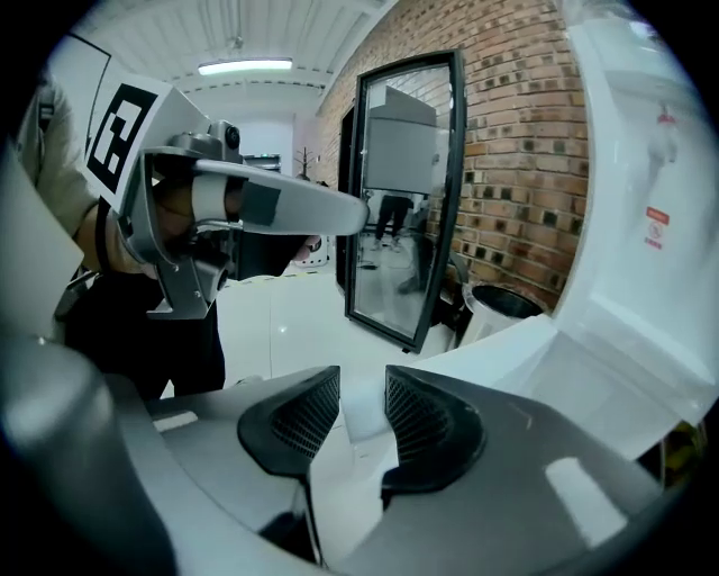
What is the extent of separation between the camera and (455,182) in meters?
0.359

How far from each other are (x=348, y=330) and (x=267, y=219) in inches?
28.29

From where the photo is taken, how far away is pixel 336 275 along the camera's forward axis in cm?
107.6

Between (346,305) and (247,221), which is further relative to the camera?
(346,305)

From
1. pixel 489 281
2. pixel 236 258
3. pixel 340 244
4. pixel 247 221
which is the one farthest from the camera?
pixel 340 244

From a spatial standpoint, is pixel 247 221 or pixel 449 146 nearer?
pixel 247 221

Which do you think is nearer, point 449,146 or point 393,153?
point 449,146

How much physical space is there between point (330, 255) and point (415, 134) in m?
1.249

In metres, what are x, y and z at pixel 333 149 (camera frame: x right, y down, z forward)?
(-0.396, -1.799, 1.899)

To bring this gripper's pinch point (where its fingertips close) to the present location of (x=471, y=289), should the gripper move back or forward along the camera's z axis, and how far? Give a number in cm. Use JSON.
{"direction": "forward", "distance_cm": 36.4}

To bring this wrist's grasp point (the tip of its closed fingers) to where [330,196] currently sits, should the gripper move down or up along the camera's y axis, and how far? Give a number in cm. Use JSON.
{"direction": "up", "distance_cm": 10.2}

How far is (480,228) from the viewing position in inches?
22.84

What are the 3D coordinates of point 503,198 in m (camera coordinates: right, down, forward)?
(0.506, -0.306, 0.466)

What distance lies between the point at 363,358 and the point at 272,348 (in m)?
0.372

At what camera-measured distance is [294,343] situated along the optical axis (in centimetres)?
65.9

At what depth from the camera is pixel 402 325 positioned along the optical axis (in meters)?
0.646

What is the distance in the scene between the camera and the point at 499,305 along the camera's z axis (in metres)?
0.499

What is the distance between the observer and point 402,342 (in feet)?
2.093

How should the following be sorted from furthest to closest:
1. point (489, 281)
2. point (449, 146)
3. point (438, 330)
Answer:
point (438, 330)
point (489, 281)
point (449, 146)

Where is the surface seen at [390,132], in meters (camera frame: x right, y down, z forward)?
(0.090, -0.498, 0.444)

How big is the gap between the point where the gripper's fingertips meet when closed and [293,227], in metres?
0.092

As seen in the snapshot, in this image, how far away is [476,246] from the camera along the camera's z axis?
0.609m

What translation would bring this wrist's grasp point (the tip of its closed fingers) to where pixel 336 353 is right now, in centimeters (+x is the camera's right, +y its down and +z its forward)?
(-9.5, 21.9, 52.2)

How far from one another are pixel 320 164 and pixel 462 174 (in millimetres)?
2889

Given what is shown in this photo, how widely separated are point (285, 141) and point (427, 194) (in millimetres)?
4311

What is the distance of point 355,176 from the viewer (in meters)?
0.542

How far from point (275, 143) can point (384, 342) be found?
4557 millimetres
